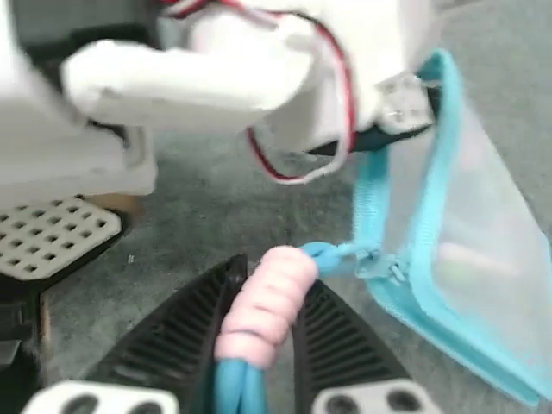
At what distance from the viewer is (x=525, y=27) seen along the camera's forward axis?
368 millimetres

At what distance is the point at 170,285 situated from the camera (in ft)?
0.80

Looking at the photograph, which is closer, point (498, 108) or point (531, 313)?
point (531, 313)

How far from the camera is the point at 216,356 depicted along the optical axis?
94 mm

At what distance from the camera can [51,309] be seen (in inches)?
9.01

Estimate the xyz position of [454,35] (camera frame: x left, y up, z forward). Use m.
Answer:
(-0.149, 0.150, 0.342)

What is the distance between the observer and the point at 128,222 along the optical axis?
247 millimetres

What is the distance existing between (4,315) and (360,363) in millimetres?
224

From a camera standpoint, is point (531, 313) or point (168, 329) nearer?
point (168, 329)

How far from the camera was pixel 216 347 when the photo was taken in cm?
9.6

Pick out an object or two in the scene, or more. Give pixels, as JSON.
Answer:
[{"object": "slider", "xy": [379, 260]}]

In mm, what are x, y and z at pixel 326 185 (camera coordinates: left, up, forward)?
(-31, 16, 285)

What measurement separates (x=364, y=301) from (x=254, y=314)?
19.1 cm

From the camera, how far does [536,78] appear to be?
0.36 m

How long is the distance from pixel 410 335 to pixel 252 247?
0.13 metres

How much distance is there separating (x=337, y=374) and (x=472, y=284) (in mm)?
223

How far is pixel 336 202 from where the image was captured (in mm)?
284

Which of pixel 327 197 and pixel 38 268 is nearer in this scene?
pixel 38 268
